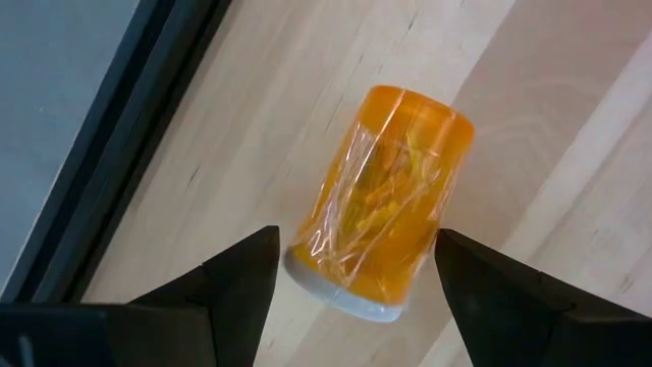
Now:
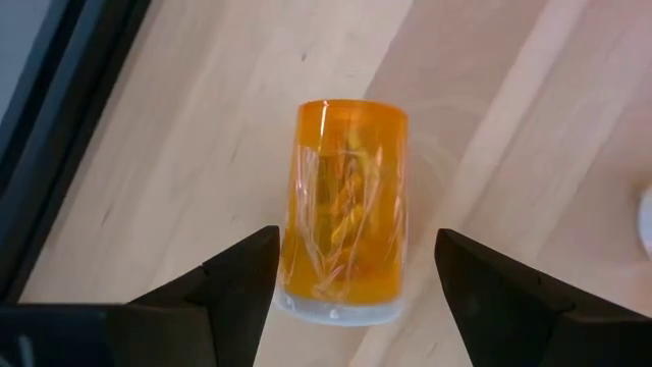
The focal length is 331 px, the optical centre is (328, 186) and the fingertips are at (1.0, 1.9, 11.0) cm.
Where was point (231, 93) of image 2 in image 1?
[330, 60]
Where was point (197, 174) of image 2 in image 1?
[288, 142]
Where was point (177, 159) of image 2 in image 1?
[269, 125]
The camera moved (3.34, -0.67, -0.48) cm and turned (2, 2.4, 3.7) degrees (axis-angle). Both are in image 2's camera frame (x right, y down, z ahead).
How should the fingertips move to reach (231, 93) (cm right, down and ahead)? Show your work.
Same point in image 1: (330, 60)
Lens distortion: small
Without the rotation = (330, 60) rotated by (-2, -2.4, -3.7) degrees = (309, 73)
Disparity in x = 309 - 231 = 78 px
Pixels from centre = 309 - 328 = -19 px
Depth = (focal length * move right - pixels from centre * move ahead) / disparity = (331 * 3.34 - (-19) * (-0.48)) / 78 = (1105.54 - 9.12) / 78 = 1096.42 / 78 = 14.1 cm
Right of the camera = (x - centre x) * depth / focal length = (231 - 328) * 14.1 / 331 = -4.1 cm
Down from the camera = (y - centre y) * depth / focal length = (93 - 186) * 14.1 / 331 = -4.0 cm
From the fingertips = (right, down, depth) - fingertips = (-4.1, -4.0, 14.1) - (1.0, 1.9, 11.0) = (-5.1, -5.9, 3.1) cm
Would the fingertips close on that exact spot? no
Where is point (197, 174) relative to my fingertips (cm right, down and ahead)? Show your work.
Same point in image 1: (288, 142)
Lens distortion: small
Without the rotation = (288, 142) rotated by (-2, -2.4, -3.7) degrees = (272, 157)
Disparity in x = 272 - 197 = 75 px
Pixels from centre = 272 - 328 = -56 px
Depth = (focal length * move right - pixels from centre * move ahead) / disparity = (331 * 3.34 - (-56) * (-0.48)) / 75 = (1105.54 - 26.88) / 75 = 1078.66 / 75 = 14.4 cm
Right of the camera = (x - centre x) * depth / focal length = (197 - 328) * 14.4 / 331 = -5.7 cm
Down from the camera = (y - centre y) * depth / focal length = (174 - 186) * 14.4 / 331 = -0.5 cm
From the fingertips = (right, down, depth) - fingertips = (-5.7, -0.5, 14.4) - (1.0, 1.9, 11.0) = (-6.7, -2.4, 3.4) cm
Would the fingertips close on that exact spot? no
